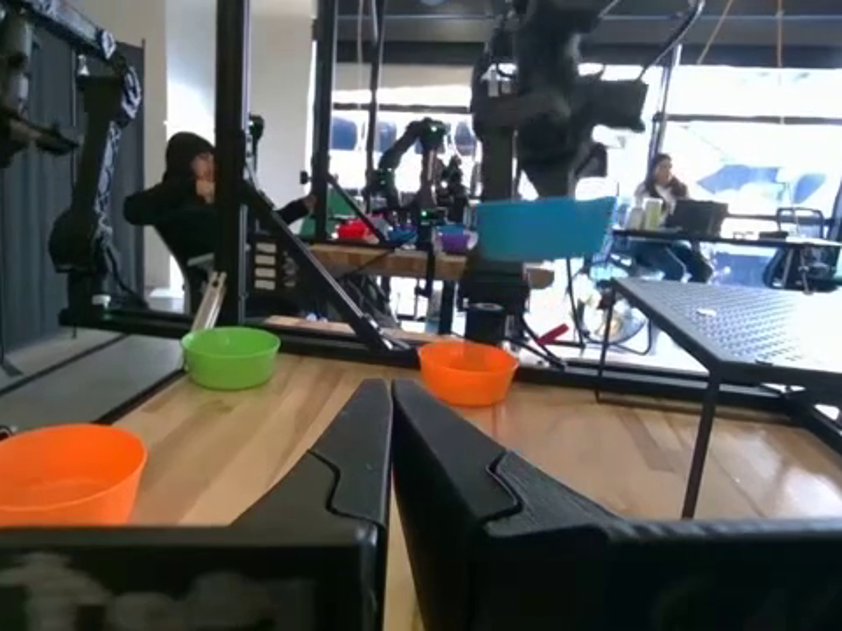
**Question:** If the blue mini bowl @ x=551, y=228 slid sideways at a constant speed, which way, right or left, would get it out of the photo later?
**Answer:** left

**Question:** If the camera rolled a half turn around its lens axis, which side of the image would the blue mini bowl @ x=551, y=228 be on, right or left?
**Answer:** left

